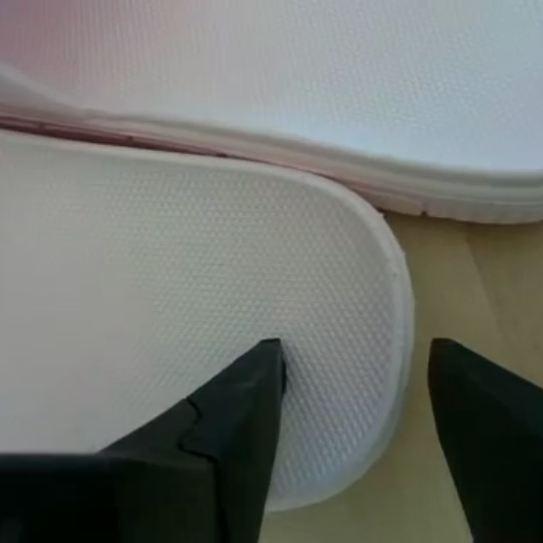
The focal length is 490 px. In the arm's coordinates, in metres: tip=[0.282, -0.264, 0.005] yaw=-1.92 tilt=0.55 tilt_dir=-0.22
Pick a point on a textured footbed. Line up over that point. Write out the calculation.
Textured footbed: pixel (55, 276)
Going straight down, the gripper lands at: (343, 363)
Offset right in the picture ≈ -0.077 m
Offset up in the picture ≈ 0.024 m
Picture right, in the arm's axes = (cos(yaw), sin(yaw)) = (cos(-1.92), sin(-1.92)) = (-0.342, -0.940)
Picture up, in the arm's axes = (-sin(yaw), cos(yaw)) = (0.940, -0.342)
Move = offset right × picture right + offset up × picture up = -0.077 × (-0.342, -0.940) + 0.024 × (0.940, -0.342) = (0.049, 0.064) m
Goal = tip + move = (0.282, -0.264) + (0.049, 0.064) = (0.331, -0.200) m
Length of the move = √(0.049² + 0.064²) = 0.081 m
Already lined up (within 0.02 m)? 0.081 ≥ 0.02, so no
